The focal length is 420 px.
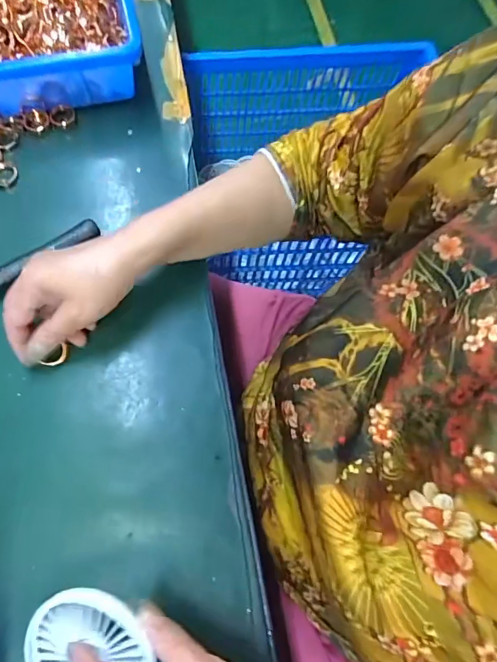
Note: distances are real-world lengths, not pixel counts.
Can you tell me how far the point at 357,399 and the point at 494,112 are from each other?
15.1 centimetres

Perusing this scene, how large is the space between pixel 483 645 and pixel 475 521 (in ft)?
0.172

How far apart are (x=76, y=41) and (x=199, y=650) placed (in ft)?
1.792

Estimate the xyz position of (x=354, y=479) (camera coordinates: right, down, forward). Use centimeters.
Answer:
(5.6, 8.7, 25.6)

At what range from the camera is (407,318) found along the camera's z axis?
0.787 feet

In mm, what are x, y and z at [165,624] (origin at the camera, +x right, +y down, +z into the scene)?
(-54, 181, 249)

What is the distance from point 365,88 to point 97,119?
34.75 inches

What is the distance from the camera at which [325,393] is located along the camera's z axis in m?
0.272

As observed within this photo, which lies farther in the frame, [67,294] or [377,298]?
[67,294]

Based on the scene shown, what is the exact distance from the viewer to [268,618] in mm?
301

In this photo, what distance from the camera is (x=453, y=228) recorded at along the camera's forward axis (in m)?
0.217

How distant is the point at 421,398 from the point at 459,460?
37 mm

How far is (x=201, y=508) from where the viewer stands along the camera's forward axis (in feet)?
1.037

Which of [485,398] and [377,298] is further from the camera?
[377,298]

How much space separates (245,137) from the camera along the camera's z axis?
1155mm

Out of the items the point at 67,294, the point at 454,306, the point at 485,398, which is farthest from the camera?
the point at 67,294

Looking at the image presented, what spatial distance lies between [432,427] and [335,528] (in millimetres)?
92

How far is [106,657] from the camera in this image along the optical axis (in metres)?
0.245

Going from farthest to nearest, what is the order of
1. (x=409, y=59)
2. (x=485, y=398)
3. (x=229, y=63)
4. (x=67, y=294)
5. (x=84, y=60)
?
(x=409, y=59) → (x=229, y=63) → (x=84, y=60) → (x=67, y=294) → (x=485, y=398)

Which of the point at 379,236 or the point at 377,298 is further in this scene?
the point at 379,236

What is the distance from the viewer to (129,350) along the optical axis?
0.348 metres

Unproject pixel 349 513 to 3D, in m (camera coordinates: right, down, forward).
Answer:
(0.054, 0.108, 0.258)

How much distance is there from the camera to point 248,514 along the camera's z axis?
0.324 m
